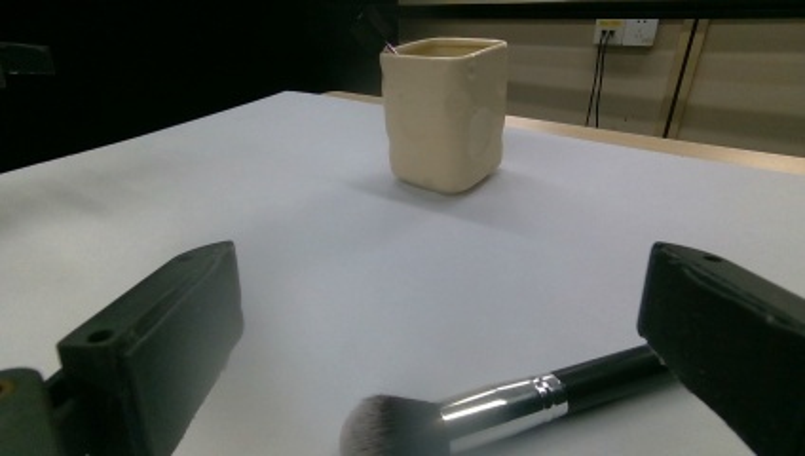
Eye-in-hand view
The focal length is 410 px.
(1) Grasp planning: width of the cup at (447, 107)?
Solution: around 3.8in
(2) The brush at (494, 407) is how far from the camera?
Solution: around 6.2in
